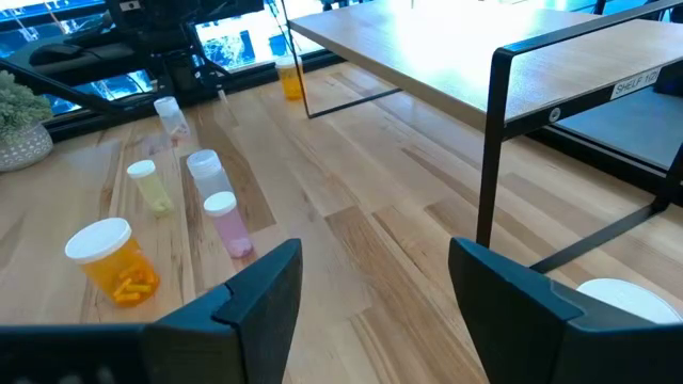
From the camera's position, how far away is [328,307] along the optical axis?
268 millimetres

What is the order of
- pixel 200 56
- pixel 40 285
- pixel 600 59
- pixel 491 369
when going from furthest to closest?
pixel 200 56 → pixel 40 285 → pixel 600 59 → pixel 491 369

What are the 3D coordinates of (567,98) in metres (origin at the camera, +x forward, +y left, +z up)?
(0.178, -0.114, 0.050)

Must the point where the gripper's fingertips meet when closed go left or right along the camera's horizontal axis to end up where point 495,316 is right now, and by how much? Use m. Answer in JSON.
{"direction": "right", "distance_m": 0.023}

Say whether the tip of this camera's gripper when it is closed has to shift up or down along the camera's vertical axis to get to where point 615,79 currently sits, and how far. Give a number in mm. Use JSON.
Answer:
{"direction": "up", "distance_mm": 82}

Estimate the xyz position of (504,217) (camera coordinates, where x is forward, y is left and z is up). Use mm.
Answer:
(322, -147, -21)

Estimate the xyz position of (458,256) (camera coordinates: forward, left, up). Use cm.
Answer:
(9.8, -3.2, -1.8)

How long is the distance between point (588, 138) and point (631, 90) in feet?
0.72

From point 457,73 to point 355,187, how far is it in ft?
0.62

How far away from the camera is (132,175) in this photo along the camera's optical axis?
1.183ft

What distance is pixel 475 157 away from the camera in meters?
0.41

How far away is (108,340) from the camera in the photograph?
0.113ft

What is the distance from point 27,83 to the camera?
0.57m

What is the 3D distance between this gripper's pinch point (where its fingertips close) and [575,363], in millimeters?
61

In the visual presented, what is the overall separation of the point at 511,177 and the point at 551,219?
0.07 m

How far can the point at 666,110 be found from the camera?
415mm

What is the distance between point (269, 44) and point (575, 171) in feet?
2.26

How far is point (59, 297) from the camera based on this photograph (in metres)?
0.31

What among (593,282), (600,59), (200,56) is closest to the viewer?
(593,282)

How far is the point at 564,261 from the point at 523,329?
24.9 centimetres

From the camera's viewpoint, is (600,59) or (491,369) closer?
(491,369)

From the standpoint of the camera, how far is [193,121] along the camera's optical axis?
610 millimetres

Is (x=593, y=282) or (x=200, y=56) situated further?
(x=200, y=56)

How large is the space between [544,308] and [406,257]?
24.0 centimetres

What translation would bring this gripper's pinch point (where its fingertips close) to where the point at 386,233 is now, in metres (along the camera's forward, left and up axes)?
(0.216, -0.027, -0.018)

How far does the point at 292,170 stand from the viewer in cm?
43.7

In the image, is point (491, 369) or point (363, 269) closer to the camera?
point (491, 369)
